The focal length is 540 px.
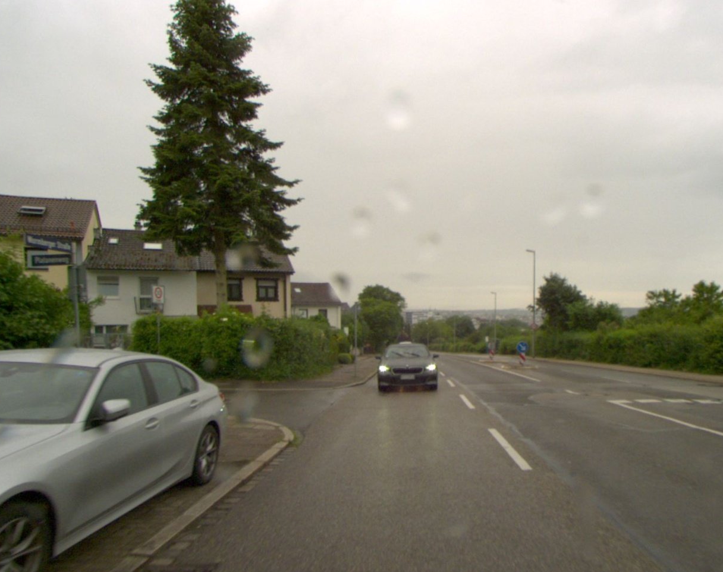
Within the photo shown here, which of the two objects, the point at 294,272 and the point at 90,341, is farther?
the point at 294,272

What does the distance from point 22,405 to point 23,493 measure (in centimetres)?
212

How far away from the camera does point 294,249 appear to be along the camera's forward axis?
27.4 m

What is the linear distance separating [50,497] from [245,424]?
788cm

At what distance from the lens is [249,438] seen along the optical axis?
9382 mm

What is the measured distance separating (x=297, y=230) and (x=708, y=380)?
19.8 meters

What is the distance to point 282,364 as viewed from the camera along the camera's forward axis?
64.1ft

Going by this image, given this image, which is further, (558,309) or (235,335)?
(558,309)

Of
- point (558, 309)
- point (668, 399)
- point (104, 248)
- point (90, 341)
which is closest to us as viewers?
point (668, 399)

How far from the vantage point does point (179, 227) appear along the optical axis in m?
26.1

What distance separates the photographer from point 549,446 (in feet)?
25.5

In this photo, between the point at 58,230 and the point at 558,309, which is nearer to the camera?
the point at 58,230

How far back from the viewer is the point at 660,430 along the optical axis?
8669 mm

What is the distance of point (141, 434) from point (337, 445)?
15.4 ft

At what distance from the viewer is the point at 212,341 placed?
18627mm

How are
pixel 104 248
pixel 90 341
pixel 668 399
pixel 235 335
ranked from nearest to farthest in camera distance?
1. pixel 668 399
2. pixel 235 335
3. pixel 90 341
4. pixel 104 248

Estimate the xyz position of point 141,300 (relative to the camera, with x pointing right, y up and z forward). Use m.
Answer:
(-12.75, -1.05, 33.44)

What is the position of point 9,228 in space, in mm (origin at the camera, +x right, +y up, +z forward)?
(-18822, 2888, 31866)

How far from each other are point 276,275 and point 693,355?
2552 cm

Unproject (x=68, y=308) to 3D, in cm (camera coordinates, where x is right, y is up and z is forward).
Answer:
(-520, -47, 1030)

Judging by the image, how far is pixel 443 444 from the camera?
27.5ft

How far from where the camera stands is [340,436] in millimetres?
9506

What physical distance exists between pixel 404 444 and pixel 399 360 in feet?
28.4
